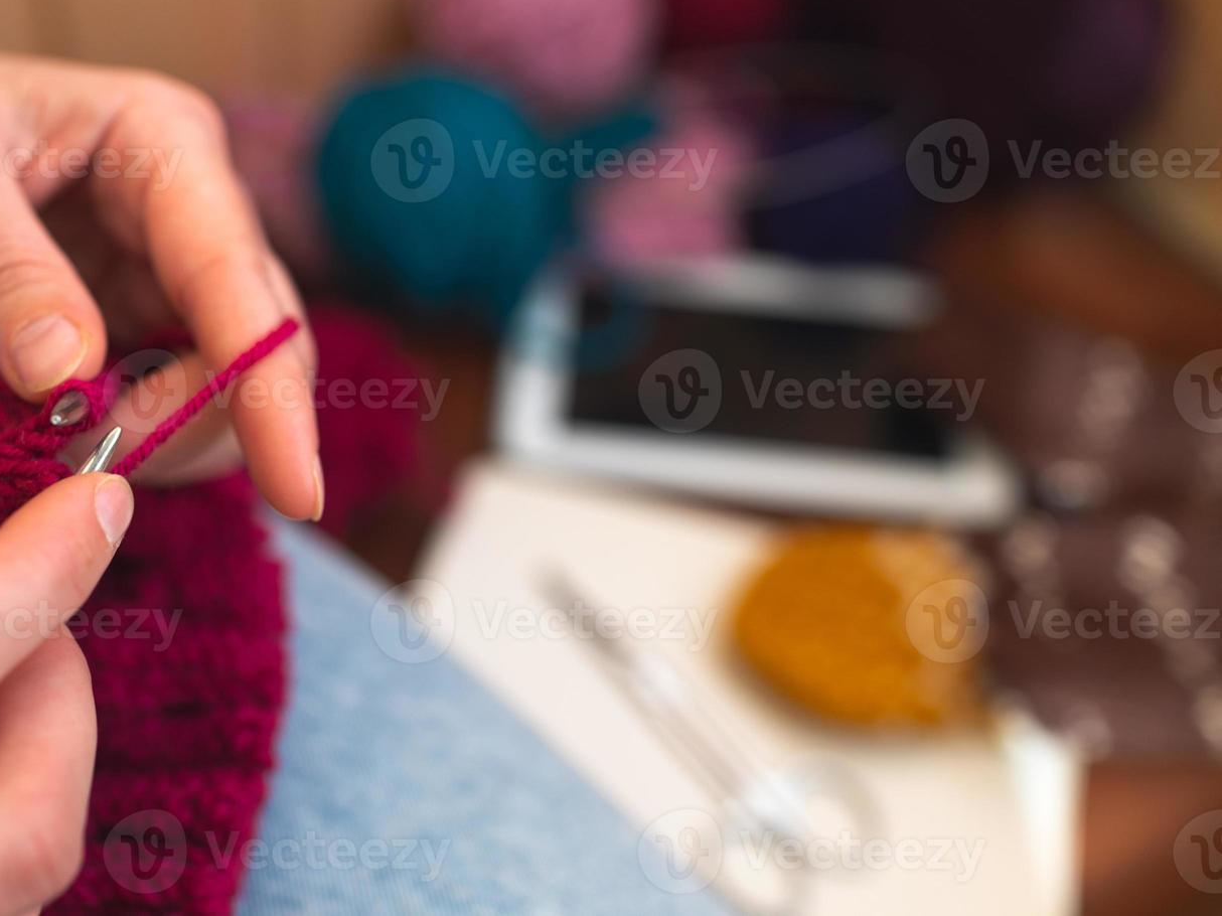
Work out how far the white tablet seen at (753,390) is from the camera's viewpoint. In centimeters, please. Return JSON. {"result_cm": 53.7}
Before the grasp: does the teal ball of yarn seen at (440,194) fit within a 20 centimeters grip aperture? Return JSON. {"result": true}
